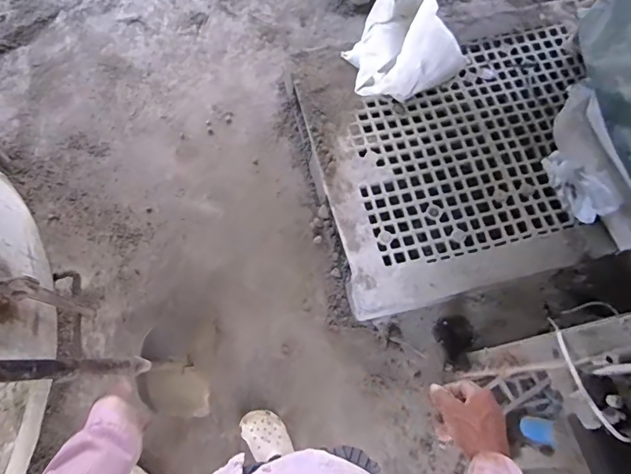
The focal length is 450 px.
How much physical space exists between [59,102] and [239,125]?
761 mm

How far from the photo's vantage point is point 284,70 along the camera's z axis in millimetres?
1842

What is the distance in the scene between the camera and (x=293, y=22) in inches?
76.19

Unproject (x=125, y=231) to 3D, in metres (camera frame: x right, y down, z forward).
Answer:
(-0.670, -0.022, 1.527)

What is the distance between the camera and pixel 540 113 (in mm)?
1659

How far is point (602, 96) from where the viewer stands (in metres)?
1.176

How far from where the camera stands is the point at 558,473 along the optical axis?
57.06 inches

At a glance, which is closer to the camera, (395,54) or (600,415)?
(600,415)

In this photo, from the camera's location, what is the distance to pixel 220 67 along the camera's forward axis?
72.16 inches

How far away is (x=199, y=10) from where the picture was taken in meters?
1.929

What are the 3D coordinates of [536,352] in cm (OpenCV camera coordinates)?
(51.5, 26.7, 113.0)

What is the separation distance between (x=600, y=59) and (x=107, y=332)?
1597 mm

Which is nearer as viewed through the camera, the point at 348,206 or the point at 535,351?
the point at 535,351

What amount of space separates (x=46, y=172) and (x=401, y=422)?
1514mm

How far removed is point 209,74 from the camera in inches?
71.48

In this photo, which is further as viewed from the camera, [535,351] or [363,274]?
[363,274]

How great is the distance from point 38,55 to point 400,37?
153.9 centimetres

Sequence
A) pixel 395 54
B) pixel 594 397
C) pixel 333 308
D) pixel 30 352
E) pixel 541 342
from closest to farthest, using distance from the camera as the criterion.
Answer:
pixel 30 352 < pixel 594 397 < pixel 541 342 < pixel 395 54 < pixel 333 308

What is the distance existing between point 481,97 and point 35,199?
1664mm

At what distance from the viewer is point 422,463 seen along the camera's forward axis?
1.433 metres

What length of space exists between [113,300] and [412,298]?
37.92 inches

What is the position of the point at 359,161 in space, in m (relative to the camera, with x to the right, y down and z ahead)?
(0.146, -0.261, 1.538)

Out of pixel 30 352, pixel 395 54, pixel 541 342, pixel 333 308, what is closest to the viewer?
pixel 30 352
